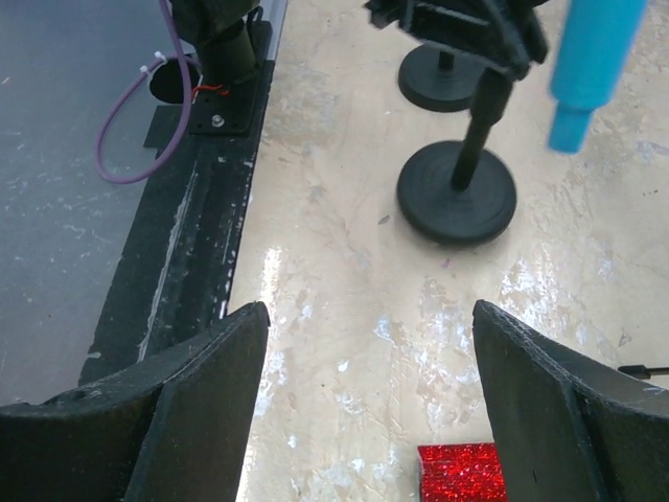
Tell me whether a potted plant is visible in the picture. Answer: No, there isn't one.
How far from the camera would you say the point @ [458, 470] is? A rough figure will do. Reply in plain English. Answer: 30 centimeters.
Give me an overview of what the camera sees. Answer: Two dark gripper fingers reach in from the bottom over a shiny, speckled beige surface, with a sparkly red object partly in view between them. Farther back are black round bases, one with a post, and a blurry bright blue object at the upper right. On the left, a black rail with a purple cable runs beside a grey area.
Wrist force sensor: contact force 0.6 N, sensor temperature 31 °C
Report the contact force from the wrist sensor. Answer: 0.6 N
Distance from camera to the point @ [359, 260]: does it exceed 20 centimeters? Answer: Yes.
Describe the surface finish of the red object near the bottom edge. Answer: Sparkly, like glitter.
